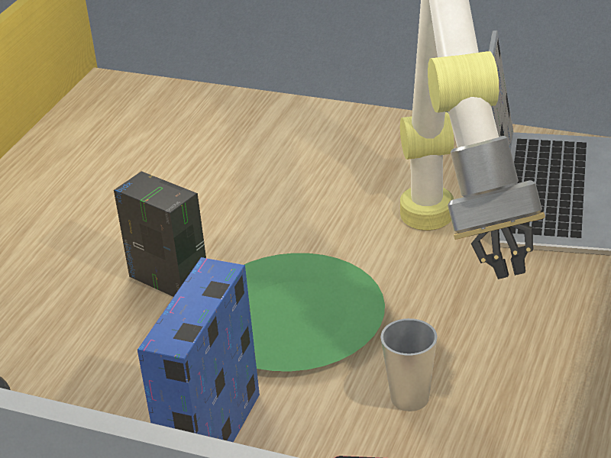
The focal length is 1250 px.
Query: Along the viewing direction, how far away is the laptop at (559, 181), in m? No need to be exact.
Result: approx. 1.9 m
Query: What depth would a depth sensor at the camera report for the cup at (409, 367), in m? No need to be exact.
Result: approx. 1.5 m
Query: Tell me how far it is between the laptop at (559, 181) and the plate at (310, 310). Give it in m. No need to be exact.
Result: approx. 0.5 m
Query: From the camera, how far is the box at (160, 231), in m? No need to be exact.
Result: approx. 1.7 m
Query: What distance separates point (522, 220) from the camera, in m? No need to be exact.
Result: approx. 1.4 m
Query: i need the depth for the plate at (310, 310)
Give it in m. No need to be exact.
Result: approx. 1.7 m
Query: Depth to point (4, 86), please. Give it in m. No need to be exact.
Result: approx. 2.1 m
